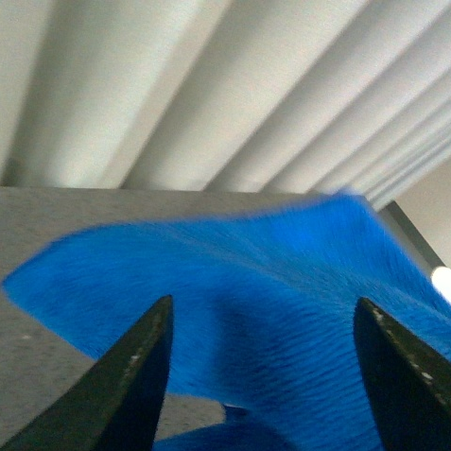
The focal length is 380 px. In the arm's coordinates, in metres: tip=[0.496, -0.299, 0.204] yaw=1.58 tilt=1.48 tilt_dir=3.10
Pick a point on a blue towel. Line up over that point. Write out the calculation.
Blue towel: at (246, 335)
Where the gripper would land: (192, 379)
Error right in the image: about 0.012 m
Error up in the image: about 0.012 m
Image right, in the arm's axes = (cos(yaw), sin(yaw)) = (cos(1.58), sin(1.58)) = (-0.009, 1.000)
Image up, in the arm's axes = (-sin(yaw), cos(yaw)) = (-1.000, -0.009)
Move = error right * image right + error up * image up = 0.012 * (-0.009, 1.000) + 0.012 * (-1.000, -0.009) = (-0.012, 0.012) m
Target = tip + move = (0.496, -0.299) + (-0.012, 0.012) = (0.484, -0.287) m
Length of the move = sqrt((-0.012)^2 + 0.012^2) = 0.017 m
Lined up already (within 0.02 m)? 0.017 < 0.02, so yes
